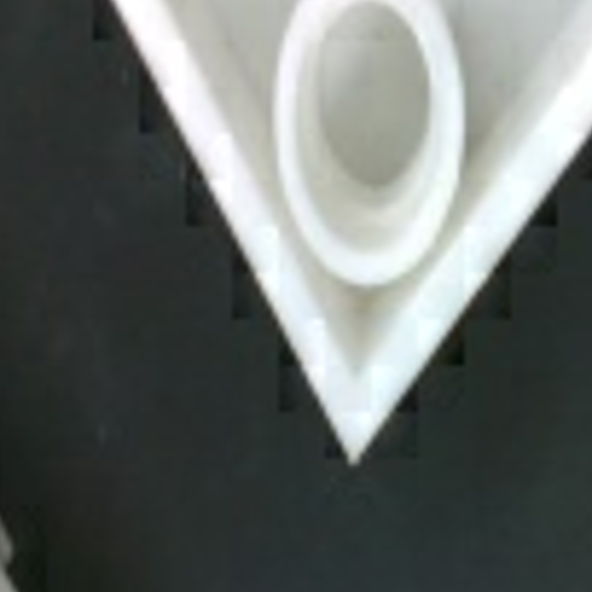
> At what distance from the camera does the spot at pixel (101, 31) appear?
7.4 inches or so.
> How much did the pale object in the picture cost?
I can't tell its price from a photo.
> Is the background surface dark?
Yes, it is.
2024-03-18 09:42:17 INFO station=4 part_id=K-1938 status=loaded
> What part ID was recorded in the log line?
The recorded part ID is K-1938.
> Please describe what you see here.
A white object with raised edges comes down to a sharp point, with an oval ring standing inside it. It is set against a plain, dark surface. A small greyish bit of something else peeks in at the lower left edge.
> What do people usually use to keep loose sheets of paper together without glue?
A paper clip or staple.
